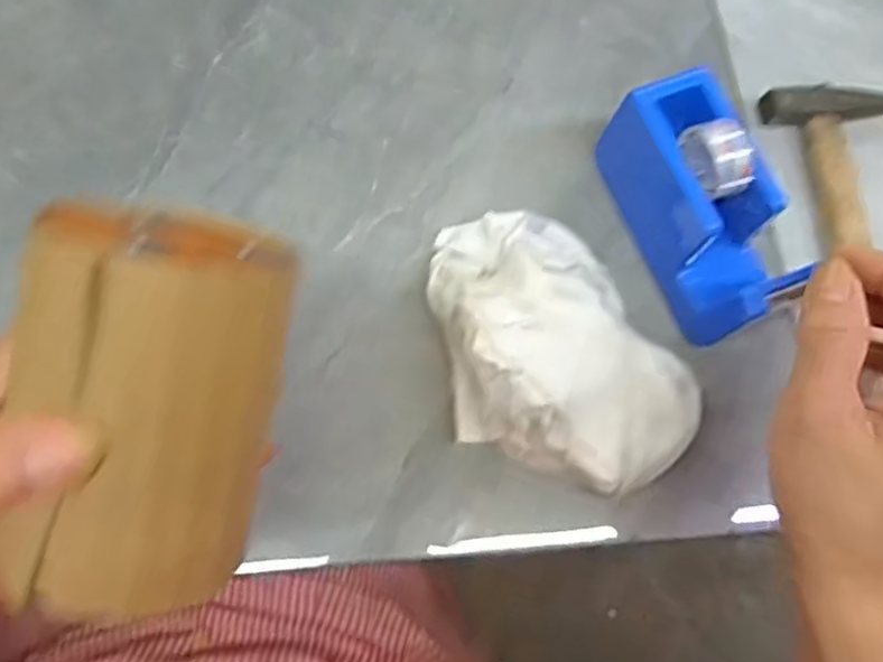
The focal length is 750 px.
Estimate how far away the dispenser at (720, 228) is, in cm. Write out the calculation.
Opposite edges: (642, 86), (759, 319)
Physical size ≈ 13.3 cm
Size in the image = √((759 - 642)² + (319 - 86)²) = 261 px
Distance from the camera = focal length × physical size / size in the image = 750 × 13.3 / 261 = 38.2 cm
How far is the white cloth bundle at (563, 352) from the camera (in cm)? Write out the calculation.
Opposite edges: (552, 219), (554, 473)
Physical size ≈ 13.0 cm
Size in the image = √((554 - 552)² + (473 - 219)²) = 254 px
Distance from the camera = focal length × physical size / size in the image = 750 × 13.0 / 254 = 38.4 cm
